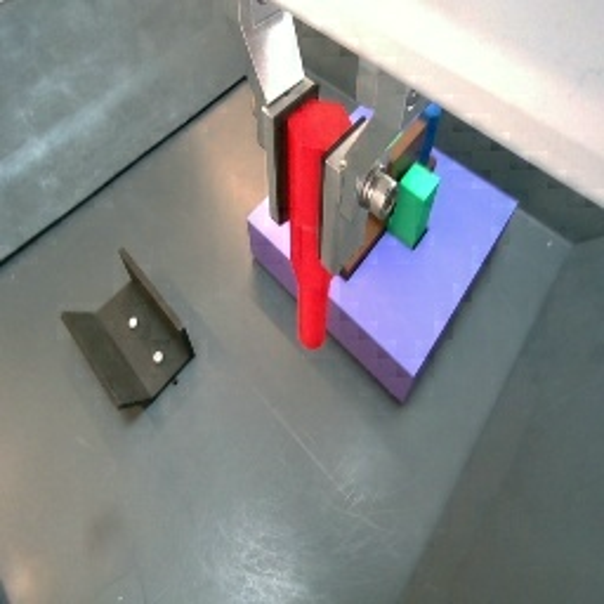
The distance from the camera to the surface at (539, 154) is 0.06 metres.
Between the surface at (208, 279) and the surface at (281, 534), the more distant from the lens is the surface at (208, 279).
Looking at the surface at (522, 385) and the surface at (147, 22), the one further back is the surface at (147, 22).
Of the surface at (81, 373) and the surface at (364, 508), the camera is closer to the surface at (364, 508).
From the surface at (81, 373) to the surface at (364, 508) it is 0.32 metres.
